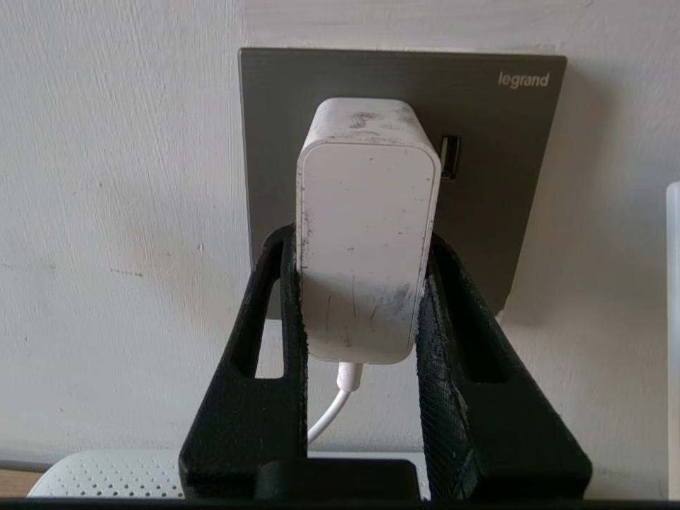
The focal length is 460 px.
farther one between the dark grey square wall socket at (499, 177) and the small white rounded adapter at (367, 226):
The dark grey square wall socket.
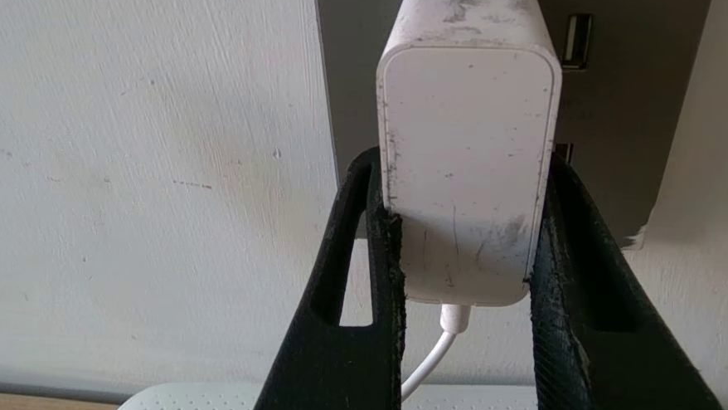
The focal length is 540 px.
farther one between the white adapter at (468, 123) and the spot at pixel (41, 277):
The spot at pixel (41, 277).
